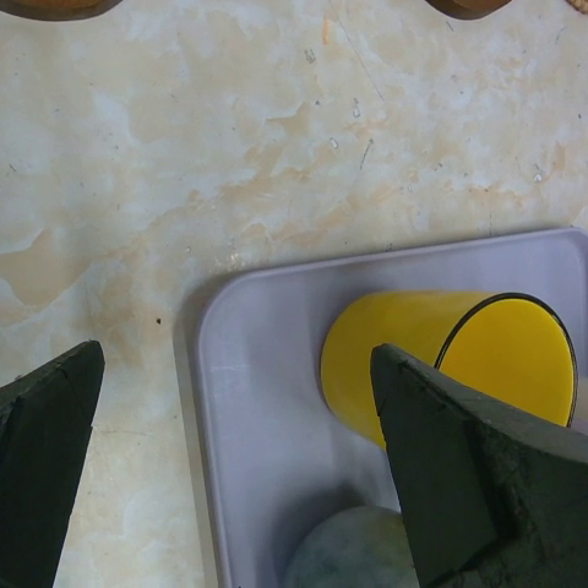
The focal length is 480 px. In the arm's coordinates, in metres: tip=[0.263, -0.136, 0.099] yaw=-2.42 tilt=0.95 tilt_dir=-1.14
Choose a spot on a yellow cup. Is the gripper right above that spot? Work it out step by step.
Yellow cup: pixel (501, 343)
Going straight down, the gripper lands at: (171, 338)
Gap right in the picture ≈ 0.153 m
Gap up in the picture ≈ -0.004 m
Picture right, in the arm's axes = (cos(yaw), sin(yaw)) = (cos(-2.42), sin(-2.42)) = (-0.751, -0.661)
Picture up, in the arm's axes = (-sin(yaw), cos(yaw)) = (0.661, -0.751)
Move = gap right · picture right + gap up · picture up = 0.153 · (-0.751, -0.661) + (-0.004) · (0.661, -0.751) = (-0.118, -0.098) m
Goal = tip + move = (0.263, -0.136) + (-0.118, -0.098) = (0.145, -0.234) m
Distance to move = √((-0.118)² + (-0.098)²) = 0.153 m
Lined up (within 0.02 m)? 0.153 ≥ 0.02, so no
